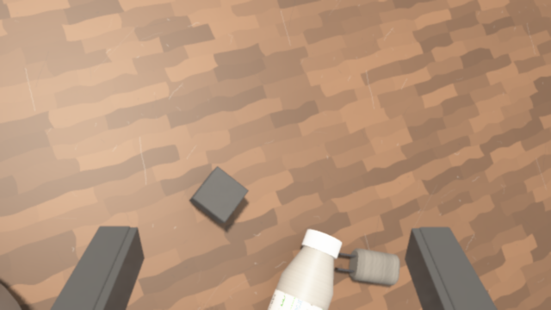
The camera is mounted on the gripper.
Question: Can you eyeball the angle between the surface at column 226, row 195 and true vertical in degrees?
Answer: 90°

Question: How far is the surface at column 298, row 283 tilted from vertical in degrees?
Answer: 52°

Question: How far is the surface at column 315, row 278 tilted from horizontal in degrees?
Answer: 20°

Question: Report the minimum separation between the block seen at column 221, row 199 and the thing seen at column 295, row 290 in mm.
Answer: 60 millimetres

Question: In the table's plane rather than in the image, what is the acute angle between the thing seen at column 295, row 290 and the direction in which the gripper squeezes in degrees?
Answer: 67°

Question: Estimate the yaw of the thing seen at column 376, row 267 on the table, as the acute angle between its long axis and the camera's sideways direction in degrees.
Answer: 9°

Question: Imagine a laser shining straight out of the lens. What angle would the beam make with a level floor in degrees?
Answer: 71°

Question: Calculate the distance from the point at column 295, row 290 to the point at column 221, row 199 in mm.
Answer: 88 millimetres

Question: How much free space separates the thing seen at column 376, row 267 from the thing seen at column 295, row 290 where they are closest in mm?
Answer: 7 millimetres

